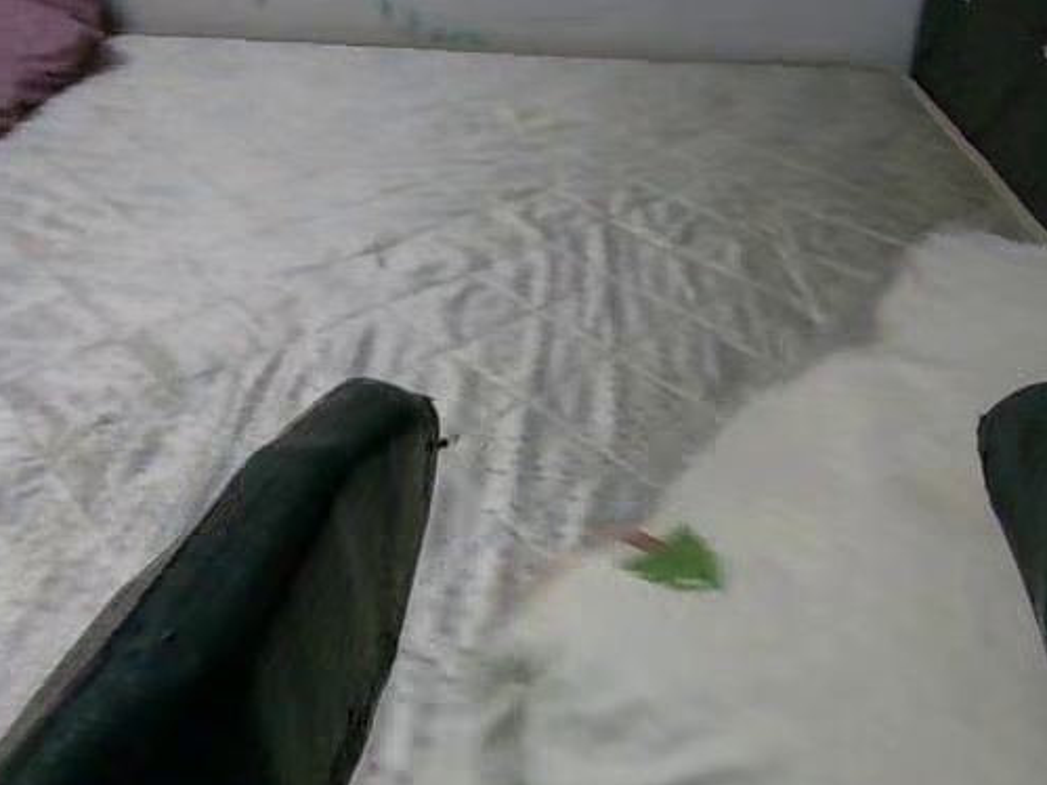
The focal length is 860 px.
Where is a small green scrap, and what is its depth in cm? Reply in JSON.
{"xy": [674, 563], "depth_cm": 39.6}
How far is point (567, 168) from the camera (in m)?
1.032
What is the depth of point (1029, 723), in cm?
32.6
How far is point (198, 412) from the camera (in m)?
0.658
